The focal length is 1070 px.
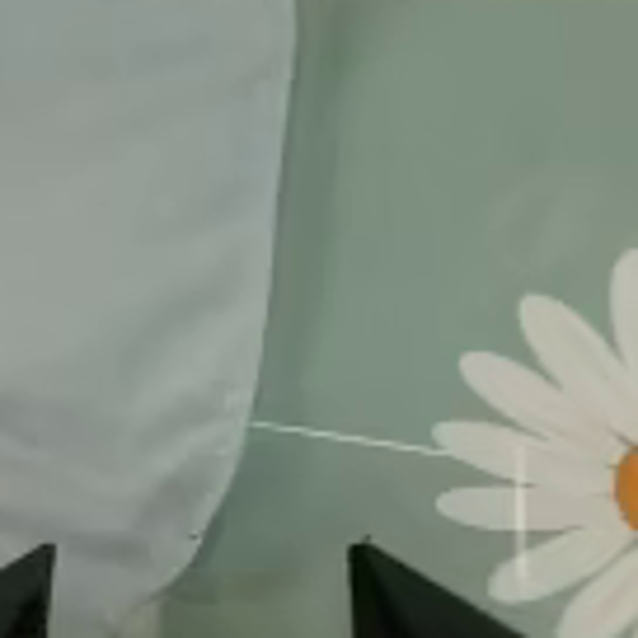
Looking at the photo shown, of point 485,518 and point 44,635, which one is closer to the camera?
point 44,635

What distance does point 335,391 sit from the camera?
266 millimetres

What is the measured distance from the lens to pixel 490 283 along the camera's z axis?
0.794 ft

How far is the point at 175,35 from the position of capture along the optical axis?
23.1 centimetres

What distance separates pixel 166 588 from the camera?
319 mm

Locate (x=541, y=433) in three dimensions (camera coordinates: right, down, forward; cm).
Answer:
(5.1, 2.7, 25.6)

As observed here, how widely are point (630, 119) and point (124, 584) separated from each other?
0.651 ft

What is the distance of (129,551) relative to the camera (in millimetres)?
316

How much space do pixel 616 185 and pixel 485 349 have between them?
0.047m

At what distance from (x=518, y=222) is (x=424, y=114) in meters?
0.030

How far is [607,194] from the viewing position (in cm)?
22.6

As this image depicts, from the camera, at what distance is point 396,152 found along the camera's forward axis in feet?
0.764

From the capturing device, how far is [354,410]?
10.53 inches

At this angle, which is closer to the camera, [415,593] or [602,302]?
[415,593]

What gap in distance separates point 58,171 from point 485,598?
154 mm

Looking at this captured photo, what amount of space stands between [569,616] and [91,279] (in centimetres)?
14.9

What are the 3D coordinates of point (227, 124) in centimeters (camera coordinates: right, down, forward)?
(-2.0, -4.3, 23.9)

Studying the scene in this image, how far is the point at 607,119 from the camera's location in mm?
219

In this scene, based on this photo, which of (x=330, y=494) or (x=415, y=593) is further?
(x=330, y=494)

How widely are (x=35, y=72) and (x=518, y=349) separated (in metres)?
0.126

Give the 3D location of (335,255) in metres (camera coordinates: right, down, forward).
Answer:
(0.004, -0.014, 0.249)
